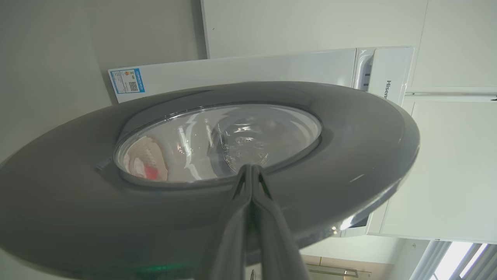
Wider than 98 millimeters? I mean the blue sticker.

No

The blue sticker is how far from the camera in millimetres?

506 millimeters

